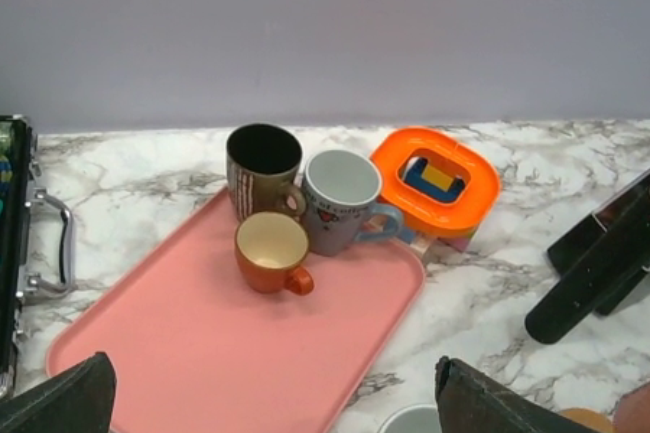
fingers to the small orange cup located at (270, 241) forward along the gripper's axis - 271 mm
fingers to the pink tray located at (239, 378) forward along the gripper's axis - 172 mm
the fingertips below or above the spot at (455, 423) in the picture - above
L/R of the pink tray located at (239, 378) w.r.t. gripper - left
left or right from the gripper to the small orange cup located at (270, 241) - left
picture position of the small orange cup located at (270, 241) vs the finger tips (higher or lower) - higher
